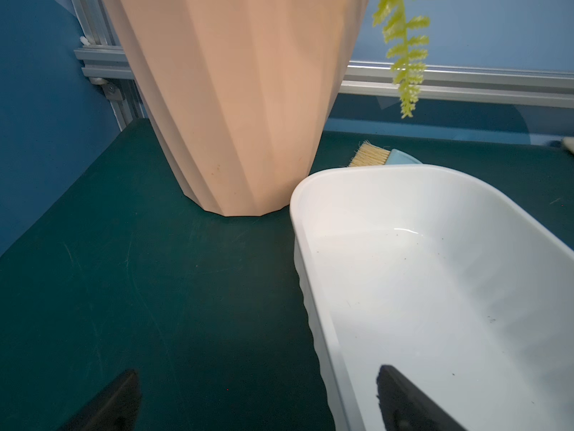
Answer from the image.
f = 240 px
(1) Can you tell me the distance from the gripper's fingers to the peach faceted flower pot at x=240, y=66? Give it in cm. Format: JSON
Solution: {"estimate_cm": 14.5}
